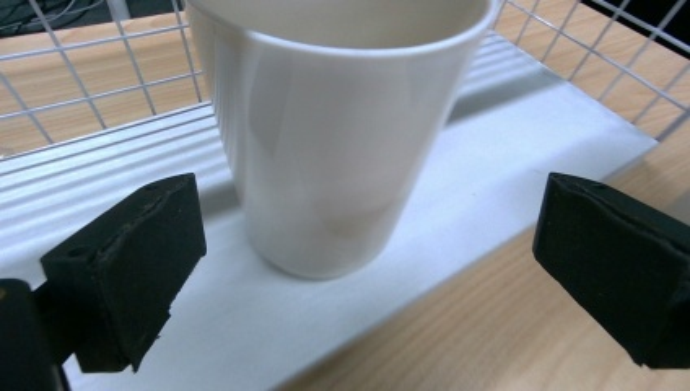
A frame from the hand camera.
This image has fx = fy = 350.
The distance from the camera to the spot at <345, 93> is 2.7in.
Comparing the spot at <379, 155> with the spot at <288, 300>, the nearer to the camera is the spot at <379, 155>.
In camera coordinates, the spot at <458, 342> has a depth of 5.9in.
The distance from the camera to the spot at <352, 184> comes out to 3.7in.
The distance of the spot at <345, 93> from the spot at <379, 155> is about 0.8in.
